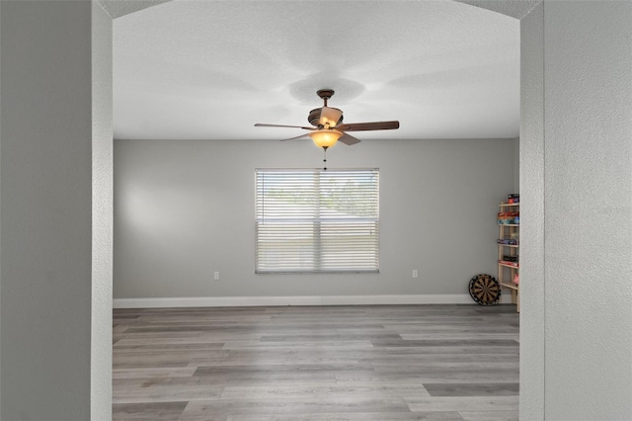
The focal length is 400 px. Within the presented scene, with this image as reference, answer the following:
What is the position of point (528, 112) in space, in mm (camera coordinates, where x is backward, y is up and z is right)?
(-1430, 352, 763)

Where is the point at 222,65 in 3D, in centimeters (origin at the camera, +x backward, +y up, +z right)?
(-300, 109, -70)

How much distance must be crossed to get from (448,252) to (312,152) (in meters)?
2.50

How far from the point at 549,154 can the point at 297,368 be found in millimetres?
2707

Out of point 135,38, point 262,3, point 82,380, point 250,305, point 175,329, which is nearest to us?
point 82,380

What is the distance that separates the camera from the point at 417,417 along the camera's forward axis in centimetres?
254

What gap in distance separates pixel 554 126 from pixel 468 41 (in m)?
1.56

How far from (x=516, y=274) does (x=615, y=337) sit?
187 inches

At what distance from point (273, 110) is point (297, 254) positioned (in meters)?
2.40

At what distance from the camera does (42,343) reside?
47.9 inches

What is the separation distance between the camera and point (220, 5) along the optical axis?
86.0 inches

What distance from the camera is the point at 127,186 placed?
19.1 feet

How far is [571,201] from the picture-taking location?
1335 mm

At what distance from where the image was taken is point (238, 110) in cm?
423

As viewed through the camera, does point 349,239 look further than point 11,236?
Yes

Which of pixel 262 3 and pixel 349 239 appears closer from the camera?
pixel 262 3

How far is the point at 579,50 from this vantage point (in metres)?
1.34

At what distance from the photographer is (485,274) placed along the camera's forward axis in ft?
19.4

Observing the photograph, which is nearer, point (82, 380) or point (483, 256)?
point (82, 380)

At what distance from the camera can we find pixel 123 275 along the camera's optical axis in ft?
18.9

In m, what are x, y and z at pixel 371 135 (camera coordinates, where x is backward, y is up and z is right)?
(-5.63, 1.05, 0.79)

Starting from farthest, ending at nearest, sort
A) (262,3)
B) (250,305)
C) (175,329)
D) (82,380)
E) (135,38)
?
(250,305) → (175,329) → (135,38) → (262,3) → (82,380)

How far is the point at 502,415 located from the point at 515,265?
130 inches
